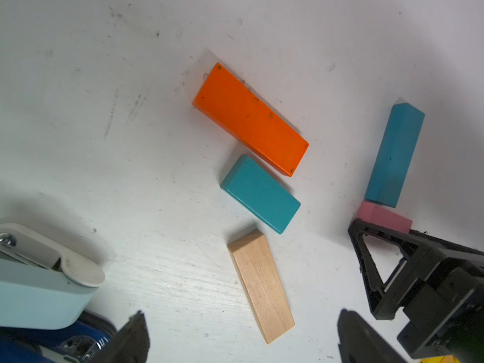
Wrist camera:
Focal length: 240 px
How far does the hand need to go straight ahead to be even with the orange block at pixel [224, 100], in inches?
about 4.2 in
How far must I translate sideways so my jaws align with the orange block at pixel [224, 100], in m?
left by 0.016 m
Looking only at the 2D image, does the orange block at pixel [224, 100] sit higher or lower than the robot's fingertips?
higher
